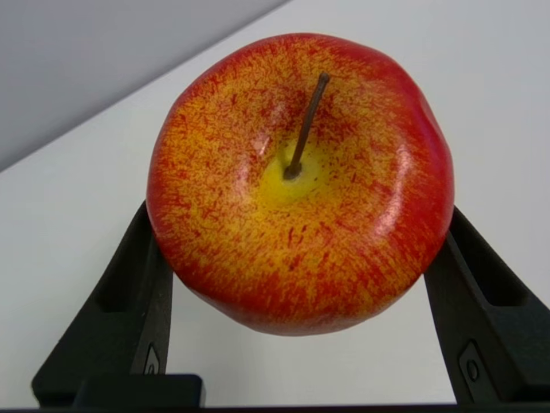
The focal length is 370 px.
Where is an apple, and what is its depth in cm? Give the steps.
Position in the image: (301, 238)
Endpoints: (161, 251), (435, 121)
Apparent span = √((435 − 161)² + (251 − 121)²) = 303 px
Real span ≈ 6.6 cm
Distance = focal length × real span ÷ apparent span = 370 × 6.6 ÷ 303 = 8.1 cm
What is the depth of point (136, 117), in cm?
33.2
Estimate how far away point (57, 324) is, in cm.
25.5
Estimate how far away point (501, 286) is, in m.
0.083
